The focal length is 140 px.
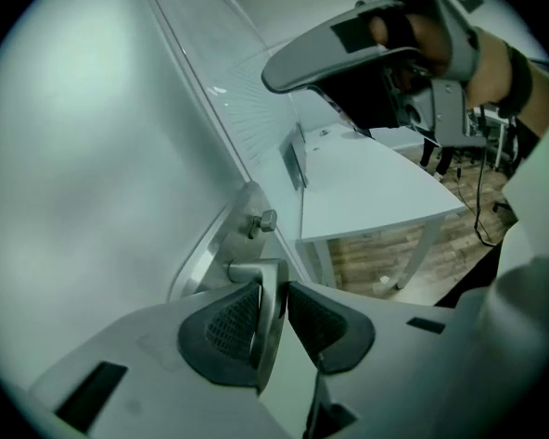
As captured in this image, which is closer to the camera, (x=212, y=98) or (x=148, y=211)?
(x=148, y=211)

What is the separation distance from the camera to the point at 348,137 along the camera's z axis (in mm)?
1149

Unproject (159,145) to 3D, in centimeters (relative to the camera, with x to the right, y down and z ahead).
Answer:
(-13.4, -8.5, 12.2)

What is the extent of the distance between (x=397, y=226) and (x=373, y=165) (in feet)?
1.450

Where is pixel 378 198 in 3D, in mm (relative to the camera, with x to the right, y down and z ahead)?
(398, -76, 462)

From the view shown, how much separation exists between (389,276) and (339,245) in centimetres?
49.0

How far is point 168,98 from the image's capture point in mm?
125

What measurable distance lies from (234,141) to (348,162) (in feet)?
2.631

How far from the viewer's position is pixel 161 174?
0.126 m

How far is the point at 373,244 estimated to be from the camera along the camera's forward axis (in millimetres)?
1064

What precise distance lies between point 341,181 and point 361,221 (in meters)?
0.289

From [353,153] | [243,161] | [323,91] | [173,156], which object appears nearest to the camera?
[323,91]

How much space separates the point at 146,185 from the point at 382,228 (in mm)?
548

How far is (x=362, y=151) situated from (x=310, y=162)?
0.377m

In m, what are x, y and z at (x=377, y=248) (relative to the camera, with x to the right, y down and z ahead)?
(0.867, 0.251, 1.021)

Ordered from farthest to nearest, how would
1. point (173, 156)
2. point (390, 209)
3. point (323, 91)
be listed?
point (390, 209) → point (173, 156) → point (323, 91)

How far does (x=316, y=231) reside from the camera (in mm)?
474

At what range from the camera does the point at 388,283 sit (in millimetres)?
796

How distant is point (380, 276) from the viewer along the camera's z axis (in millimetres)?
859

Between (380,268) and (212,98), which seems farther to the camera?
(380,268)

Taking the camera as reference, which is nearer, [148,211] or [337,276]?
[148,211]

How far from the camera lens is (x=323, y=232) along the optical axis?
45.5 centimetres

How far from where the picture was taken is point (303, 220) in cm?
53.9
